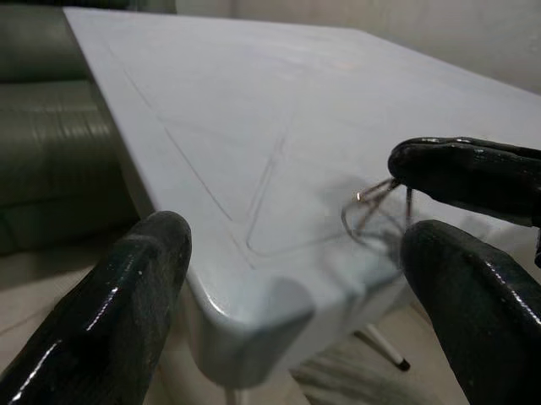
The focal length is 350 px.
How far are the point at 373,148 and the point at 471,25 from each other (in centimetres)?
80.9

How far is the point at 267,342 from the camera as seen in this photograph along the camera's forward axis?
0.469 ft

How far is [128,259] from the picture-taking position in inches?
2.75

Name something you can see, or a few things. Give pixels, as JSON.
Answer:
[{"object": "key ring", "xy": [369, 211]}]

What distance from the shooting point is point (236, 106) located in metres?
0.343

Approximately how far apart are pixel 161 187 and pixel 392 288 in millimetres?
142

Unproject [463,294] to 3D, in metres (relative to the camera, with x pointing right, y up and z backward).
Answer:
(0.041, -0.021, -0.074)

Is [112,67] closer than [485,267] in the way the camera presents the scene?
No

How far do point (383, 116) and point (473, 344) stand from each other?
33.7cm

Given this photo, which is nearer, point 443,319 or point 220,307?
point 443,319

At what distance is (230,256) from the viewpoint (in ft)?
0.548

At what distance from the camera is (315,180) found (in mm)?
240

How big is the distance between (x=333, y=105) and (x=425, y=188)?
9.87 inches

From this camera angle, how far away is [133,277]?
67 millimetres

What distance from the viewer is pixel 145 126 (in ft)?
0.916

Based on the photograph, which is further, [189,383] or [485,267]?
[189,383]

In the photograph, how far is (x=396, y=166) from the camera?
0.538 ft

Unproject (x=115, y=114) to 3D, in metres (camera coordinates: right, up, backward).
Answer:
(-0.134, 0.073, -0.292)
